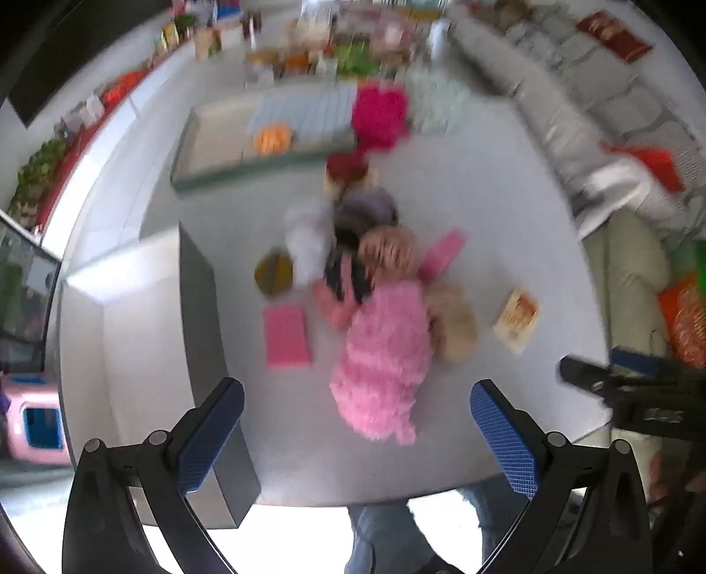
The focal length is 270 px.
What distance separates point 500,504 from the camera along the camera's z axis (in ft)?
0.73

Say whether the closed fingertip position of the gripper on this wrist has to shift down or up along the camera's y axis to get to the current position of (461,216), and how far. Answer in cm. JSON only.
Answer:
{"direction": "up", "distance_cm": 17.3}

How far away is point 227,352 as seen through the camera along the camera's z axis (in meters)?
0.32

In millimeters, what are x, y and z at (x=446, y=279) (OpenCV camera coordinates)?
(125, -30, 355)

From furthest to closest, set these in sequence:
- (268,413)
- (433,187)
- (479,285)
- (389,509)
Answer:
(433,187) → (479,285) → (268,413) → (389,509)

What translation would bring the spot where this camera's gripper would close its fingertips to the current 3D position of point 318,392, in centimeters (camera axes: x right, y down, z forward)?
(-4.2, 7.0, 16.8)

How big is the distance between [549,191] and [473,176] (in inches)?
8.07

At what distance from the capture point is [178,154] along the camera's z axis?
0.38 metres

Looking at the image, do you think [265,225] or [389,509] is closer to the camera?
[389,509]

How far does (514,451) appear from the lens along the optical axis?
64mm

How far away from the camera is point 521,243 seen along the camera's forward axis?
38.5 cm

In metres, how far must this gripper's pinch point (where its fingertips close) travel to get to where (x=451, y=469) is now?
0.22

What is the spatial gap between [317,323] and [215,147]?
39.2cm

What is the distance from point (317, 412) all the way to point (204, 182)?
0.40m

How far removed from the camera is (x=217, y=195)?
39.4cm

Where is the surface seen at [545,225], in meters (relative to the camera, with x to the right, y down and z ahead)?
(0.357, -0.141, 0.406)

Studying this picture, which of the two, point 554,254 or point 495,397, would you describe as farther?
point 554,254

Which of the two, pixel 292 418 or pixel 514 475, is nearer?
pixel 514 475

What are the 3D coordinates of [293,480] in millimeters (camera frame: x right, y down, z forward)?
(-69, 202, 254)

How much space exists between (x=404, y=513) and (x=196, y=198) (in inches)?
22.11

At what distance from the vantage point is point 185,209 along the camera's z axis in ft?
1.29

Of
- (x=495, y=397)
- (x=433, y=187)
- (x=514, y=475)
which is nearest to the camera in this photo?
(x=514, y=475)

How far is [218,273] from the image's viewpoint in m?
0.35

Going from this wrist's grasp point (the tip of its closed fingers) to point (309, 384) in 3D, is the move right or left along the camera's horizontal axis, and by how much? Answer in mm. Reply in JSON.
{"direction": "left", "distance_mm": 52}

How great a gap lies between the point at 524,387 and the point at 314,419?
262 mm

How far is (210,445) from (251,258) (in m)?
0.33

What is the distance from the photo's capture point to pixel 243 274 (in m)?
0.36
